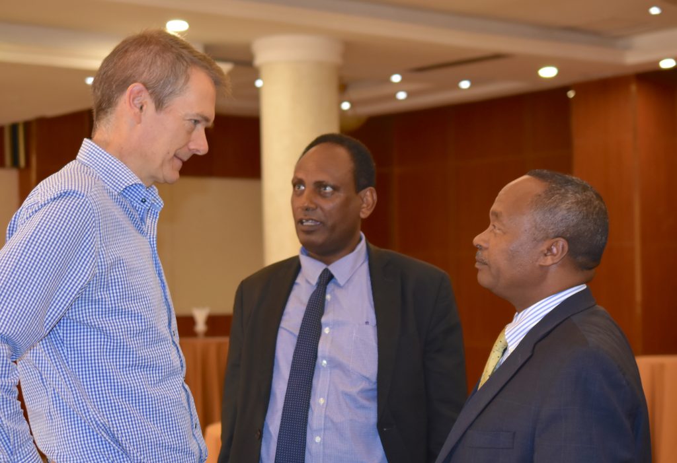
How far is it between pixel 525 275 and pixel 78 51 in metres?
6.68

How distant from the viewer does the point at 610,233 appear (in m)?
10.3

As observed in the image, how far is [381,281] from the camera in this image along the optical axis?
2.85 meters

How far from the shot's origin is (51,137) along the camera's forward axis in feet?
37.9

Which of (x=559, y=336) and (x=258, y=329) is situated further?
(x=258, y=329)

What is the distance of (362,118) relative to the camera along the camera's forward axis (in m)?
13.6

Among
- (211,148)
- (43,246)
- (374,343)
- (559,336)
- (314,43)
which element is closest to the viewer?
(43,246)

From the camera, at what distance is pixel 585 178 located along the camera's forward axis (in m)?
10.9

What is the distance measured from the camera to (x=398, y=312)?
278 centimetres

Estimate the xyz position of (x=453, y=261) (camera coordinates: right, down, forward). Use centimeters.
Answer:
(160, 41, 1275)

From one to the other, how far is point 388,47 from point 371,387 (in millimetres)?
6643

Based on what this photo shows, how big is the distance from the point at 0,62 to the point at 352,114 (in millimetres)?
6300

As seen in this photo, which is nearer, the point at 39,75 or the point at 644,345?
the point at 39,75

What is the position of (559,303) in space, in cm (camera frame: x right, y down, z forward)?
(52, 17, 215)

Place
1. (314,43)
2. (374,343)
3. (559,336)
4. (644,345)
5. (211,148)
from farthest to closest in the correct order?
(211,148) > (644,345) > (314,43) > (374,343) > (559,336)

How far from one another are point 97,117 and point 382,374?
3.85 ft

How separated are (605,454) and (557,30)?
8032mm

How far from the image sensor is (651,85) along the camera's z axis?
1066 cm

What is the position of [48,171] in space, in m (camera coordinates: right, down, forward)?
(-3.64, -0.75, 11.51)

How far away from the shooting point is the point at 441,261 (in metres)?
12.9

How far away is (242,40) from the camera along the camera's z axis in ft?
27.4

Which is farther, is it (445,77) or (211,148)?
(211,148)

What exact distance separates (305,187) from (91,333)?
127 centimetres
